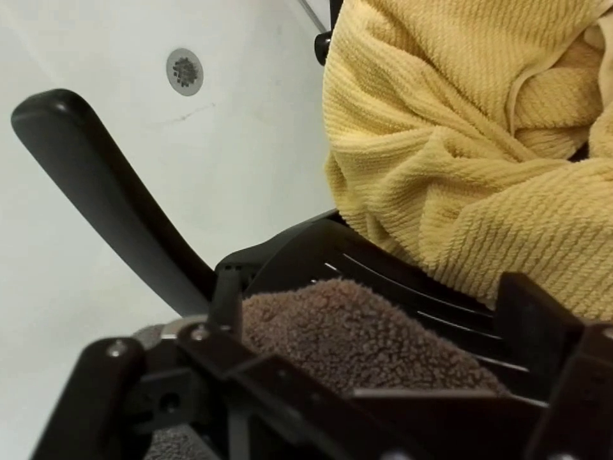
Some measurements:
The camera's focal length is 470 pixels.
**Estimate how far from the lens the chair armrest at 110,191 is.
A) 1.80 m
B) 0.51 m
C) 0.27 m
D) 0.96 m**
C

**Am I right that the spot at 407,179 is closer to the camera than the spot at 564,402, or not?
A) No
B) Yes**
A

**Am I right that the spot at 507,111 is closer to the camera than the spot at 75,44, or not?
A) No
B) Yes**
B

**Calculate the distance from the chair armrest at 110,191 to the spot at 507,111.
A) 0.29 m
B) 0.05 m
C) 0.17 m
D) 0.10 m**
A

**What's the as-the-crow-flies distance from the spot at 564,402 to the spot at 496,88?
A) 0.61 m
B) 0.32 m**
B

